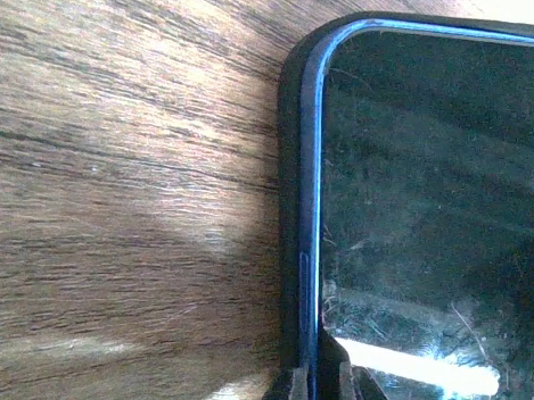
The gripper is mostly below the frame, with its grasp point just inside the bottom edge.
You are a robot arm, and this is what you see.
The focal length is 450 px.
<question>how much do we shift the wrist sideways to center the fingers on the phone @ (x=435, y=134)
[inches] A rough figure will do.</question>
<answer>right 1</answer>
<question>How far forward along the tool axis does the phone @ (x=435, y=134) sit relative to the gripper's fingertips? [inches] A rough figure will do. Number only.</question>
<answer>1</answer>
